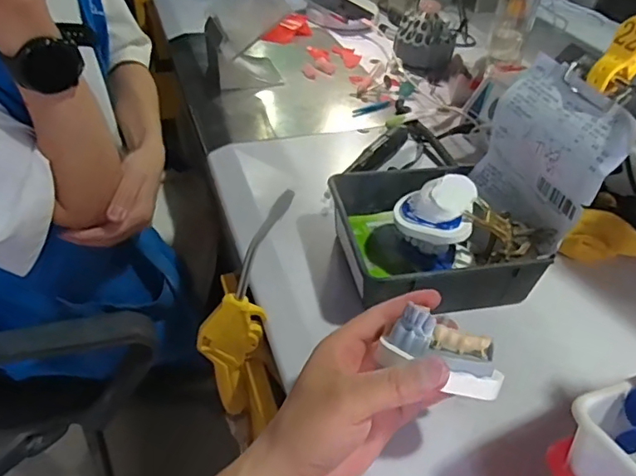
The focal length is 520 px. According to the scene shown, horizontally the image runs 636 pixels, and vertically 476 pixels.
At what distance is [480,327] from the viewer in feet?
1.49

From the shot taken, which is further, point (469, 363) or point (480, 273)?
point (480, 273)

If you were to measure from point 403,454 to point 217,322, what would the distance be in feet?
0.62

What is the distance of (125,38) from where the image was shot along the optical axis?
2.375 ft

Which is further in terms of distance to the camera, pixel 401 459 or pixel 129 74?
pixel 129 74

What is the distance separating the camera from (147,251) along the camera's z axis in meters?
0.67

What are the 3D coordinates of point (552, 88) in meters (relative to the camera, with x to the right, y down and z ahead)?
(0.205, -0.131, 0.453)

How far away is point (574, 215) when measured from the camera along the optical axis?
415 millimetres

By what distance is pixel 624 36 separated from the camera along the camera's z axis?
1.313 feet

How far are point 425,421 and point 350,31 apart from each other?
0.82m

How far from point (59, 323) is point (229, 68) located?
1.325 ft

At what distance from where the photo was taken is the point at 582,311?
0.47 meters

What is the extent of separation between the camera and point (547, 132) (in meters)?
0.44

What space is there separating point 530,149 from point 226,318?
30.3 cm

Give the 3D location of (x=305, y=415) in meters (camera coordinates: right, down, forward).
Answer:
(-0.007, 0.101, 0.292)

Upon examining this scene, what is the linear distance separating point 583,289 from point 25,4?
53.3 centimetres

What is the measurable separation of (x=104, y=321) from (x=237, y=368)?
0.27 m

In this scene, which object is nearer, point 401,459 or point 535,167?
point 401,459

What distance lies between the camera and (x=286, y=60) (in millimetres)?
855

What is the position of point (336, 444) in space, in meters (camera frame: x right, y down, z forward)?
(0.011, 0.119, 0.292)

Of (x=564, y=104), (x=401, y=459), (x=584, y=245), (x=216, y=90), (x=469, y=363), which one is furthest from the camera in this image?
(x=216, y=90)

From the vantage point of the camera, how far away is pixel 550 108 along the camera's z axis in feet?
1.46

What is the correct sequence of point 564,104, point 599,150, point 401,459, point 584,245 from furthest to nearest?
1. point 584,245
2. point 564,104
3. point 599,150
4. point 401,459
